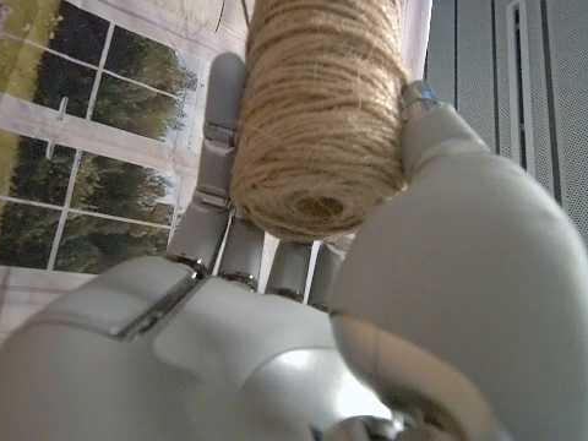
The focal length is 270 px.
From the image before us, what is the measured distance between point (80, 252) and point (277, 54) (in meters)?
0.407

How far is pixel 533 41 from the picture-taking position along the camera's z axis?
1164mm

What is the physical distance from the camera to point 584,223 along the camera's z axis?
0.898m

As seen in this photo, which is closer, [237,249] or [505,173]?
[505,173]

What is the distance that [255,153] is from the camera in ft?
0.301

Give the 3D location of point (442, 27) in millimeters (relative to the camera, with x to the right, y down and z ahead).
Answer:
(893, -1064, 1614)

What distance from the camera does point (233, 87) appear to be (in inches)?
4.09

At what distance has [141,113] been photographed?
1.414 feet

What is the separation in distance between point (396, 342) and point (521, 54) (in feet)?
5.559

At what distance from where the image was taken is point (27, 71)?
380mm

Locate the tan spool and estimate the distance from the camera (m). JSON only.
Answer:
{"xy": [322, 112], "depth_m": 0.086}

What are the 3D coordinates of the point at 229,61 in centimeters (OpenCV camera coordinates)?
(-2.4, -5.4, 10.4)

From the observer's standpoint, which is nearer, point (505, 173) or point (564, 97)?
point (505, 173)

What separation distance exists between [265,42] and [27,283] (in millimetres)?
425

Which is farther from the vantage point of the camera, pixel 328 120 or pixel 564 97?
pixel 564 97

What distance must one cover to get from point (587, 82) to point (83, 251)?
1.585m

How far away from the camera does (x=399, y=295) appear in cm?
4.9

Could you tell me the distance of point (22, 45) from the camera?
0.382m
